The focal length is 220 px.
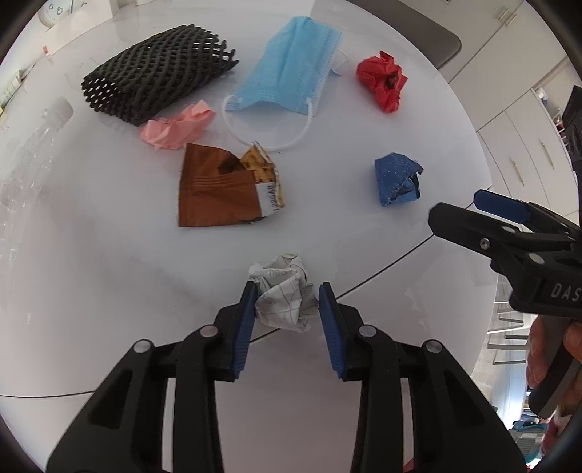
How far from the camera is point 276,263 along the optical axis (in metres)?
0.129

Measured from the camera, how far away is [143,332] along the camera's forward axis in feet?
0.358

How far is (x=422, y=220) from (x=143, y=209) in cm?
21.4

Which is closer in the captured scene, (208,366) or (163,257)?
(208,366)

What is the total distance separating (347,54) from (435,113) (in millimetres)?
140

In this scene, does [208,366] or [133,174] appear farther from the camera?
[133,174]

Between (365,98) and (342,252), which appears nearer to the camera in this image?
(342,252)

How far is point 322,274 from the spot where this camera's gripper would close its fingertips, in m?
0.027

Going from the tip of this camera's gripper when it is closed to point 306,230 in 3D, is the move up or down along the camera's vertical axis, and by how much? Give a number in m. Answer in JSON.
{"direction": "up", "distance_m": 0.040}

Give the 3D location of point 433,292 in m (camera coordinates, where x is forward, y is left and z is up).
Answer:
(0.153, -0.121, -0.045)

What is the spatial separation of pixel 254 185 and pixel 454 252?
0.184 m

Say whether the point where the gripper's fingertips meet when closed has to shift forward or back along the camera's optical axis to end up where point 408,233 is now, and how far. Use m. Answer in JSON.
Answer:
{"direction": "forward", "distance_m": 0.029}

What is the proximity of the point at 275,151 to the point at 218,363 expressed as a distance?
137 mm

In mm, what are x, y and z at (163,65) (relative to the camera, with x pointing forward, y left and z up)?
(114, 95, 132)

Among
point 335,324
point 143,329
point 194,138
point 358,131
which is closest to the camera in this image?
point 335,324

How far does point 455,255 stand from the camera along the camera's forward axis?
16.6cm

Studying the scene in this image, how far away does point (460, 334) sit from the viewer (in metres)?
0.150

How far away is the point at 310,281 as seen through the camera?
136 millimetres

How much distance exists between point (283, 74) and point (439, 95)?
0.284 metres

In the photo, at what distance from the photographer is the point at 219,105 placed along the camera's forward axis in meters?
0.154

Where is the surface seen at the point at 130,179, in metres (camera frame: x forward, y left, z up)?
(0.128, 0.112, 0.041)

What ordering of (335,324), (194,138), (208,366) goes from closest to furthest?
(208,366)
(335,324)
(194,138)

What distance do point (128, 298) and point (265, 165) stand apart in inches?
4.74

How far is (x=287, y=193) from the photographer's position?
0.482ft

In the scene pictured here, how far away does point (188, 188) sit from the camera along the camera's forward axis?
4.90 inches

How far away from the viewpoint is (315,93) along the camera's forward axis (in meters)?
0.158

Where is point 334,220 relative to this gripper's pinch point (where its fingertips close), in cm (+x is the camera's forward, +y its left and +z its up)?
(1.8, -3.2, 4.7)
